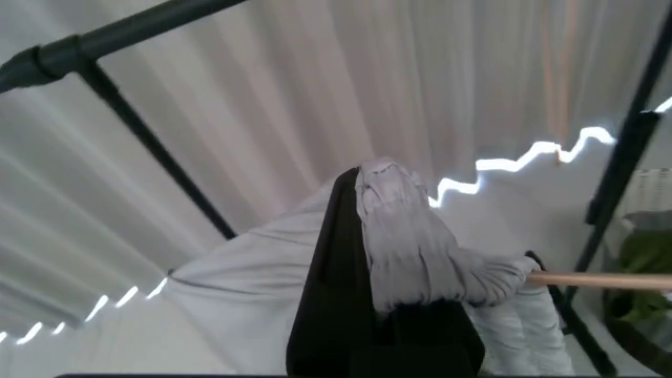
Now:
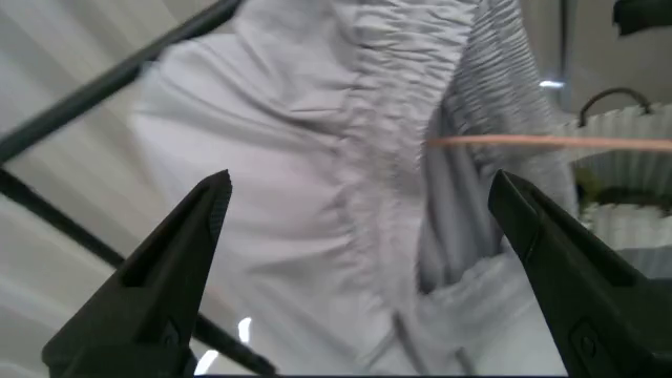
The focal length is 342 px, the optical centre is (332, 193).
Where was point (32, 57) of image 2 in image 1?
out of view
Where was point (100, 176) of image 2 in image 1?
[179, 66]
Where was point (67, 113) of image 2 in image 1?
[170, 20]
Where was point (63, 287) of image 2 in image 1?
[126, 159]
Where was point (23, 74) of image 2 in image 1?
out of view
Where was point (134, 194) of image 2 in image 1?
[206, 93]
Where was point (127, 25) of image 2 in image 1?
out of view
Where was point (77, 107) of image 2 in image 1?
[181, 15]
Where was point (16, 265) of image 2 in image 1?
[91, 128]
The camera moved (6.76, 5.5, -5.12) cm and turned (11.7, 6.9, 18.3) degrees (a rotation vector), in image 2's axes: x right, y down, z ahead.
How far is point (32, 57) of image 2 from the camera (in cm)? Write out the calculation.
Same point in image 1: out of view, so can't triangulate
Depth by eye ≈ 80.4 cm
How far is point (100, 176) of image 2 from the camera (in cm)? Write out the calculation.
Same point in image 1: (179, 66)
Lens distortion: small
Corrected for the turn = (179, 66) rotated by (-11.7, -6.9, -18.3) degrees = (112, 195)
Shift in y = 195 − 176 = 19 px
Pixels from centre = 195 − 193 = 2 px
Depth = (focal length × move down − pixels from centre × move ahead) / shift = (342 × 5.5 − 2 × (-5.12)) / 19 = (1881 − (-10.24)) / 19 = 1891.24 / 19 = 99.5 cm
